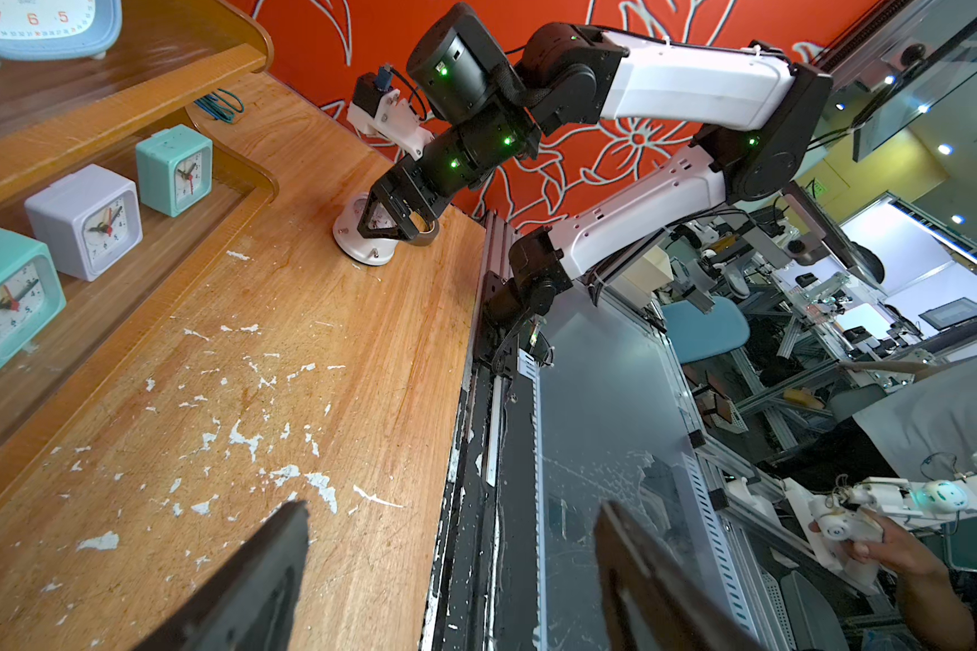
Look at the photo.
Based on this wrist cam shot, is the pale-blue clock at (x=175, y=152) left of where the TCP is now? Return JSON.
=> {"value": true}
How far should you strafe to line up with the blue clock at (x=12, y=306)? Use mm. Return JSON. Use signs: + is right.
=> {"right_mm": -265}
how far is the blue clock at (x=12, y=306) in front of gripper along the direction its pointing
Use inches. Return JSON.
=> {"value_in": 5.6}
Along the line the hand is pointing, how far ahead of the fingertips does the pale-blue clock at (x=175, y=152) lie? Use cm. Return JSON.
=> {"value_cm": 29.2}
